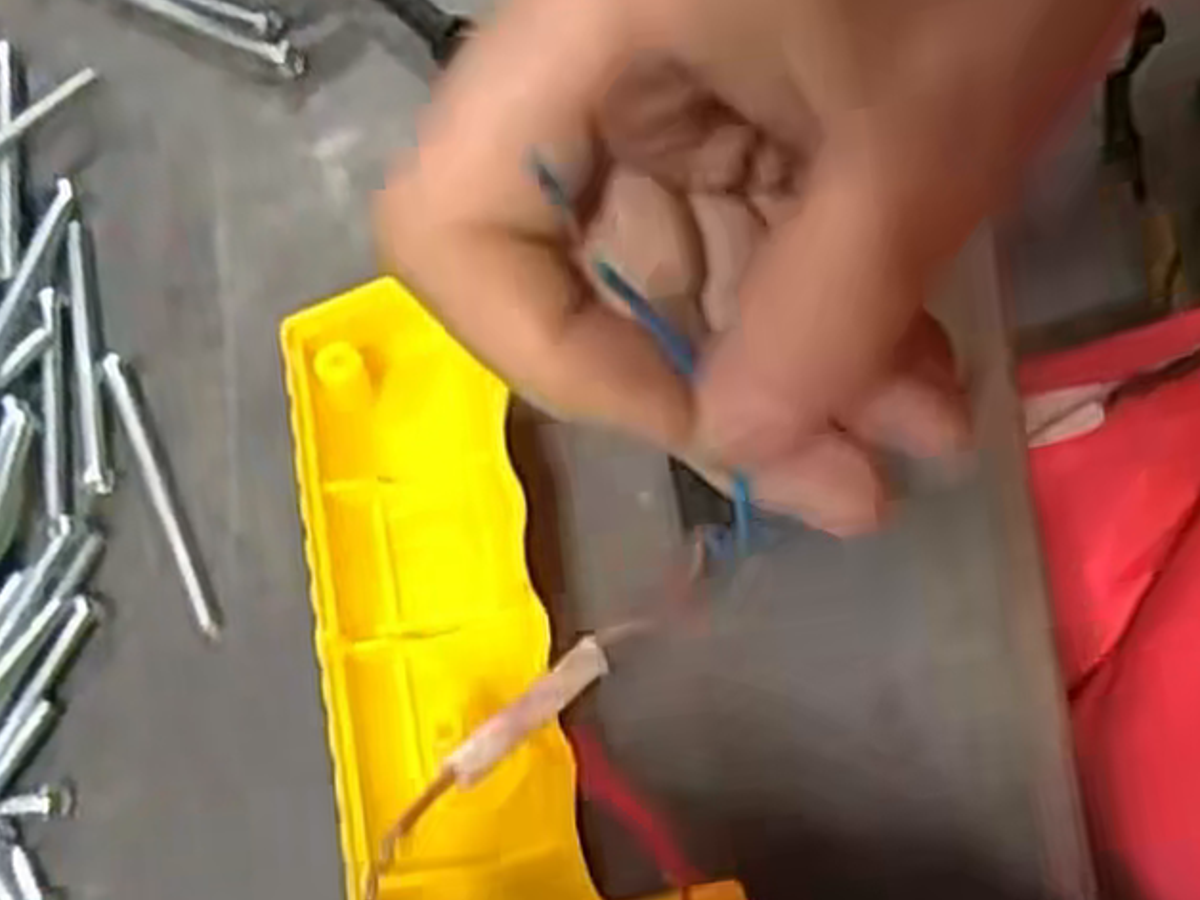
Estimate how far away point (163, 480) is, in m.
0.25
